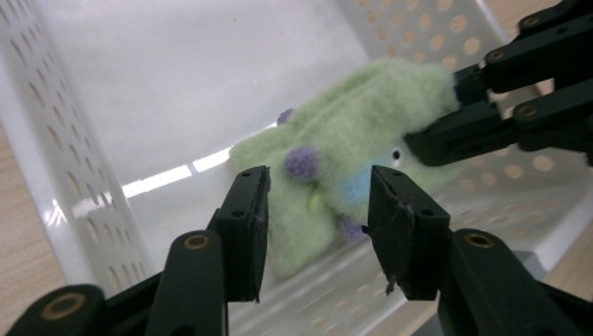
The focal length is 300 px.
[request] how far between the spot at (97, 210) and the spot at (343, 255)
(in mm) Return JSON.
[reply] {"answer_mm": 134}
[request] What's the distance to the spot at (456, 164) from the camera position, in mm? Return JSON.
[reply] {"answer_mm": 153}
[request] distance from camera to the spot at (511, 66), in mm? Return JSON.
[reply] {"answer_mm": 139}
